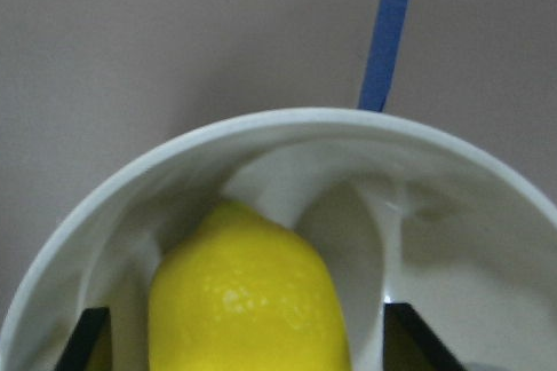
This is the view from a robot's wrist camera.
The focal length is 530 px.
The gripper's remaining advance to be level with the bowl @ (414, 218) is 3 centimetres.
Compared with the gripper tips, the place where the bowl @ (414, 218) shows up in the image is higher.
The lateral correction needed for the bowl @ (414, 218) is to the right.
